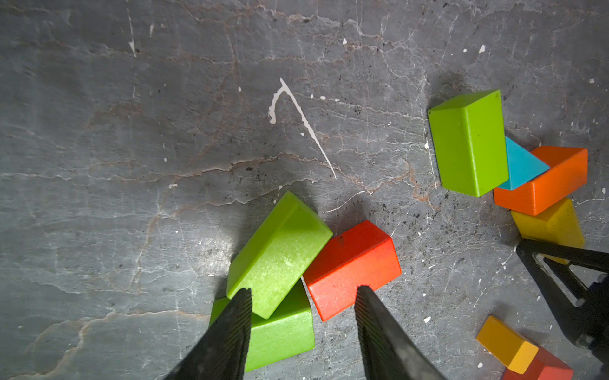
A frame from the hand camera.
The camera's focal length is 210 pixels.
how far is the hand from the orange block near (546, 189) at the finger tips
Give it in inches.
8 inches.

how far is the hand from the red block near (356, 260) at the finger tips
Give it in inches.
2 inches.

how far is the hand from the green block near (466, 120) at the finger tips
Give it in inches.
5 inches.

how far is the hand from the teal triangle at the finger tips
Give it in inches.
7 inches.

